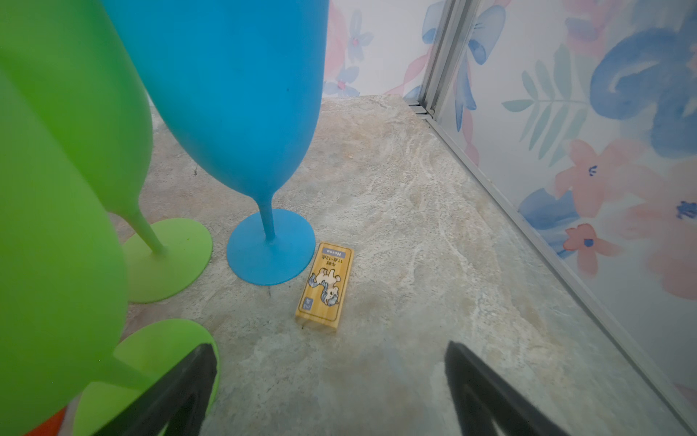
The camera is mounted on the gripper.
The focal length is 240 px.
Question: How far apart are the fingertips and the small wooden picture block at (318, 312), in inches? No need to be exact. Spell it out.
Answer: three inches

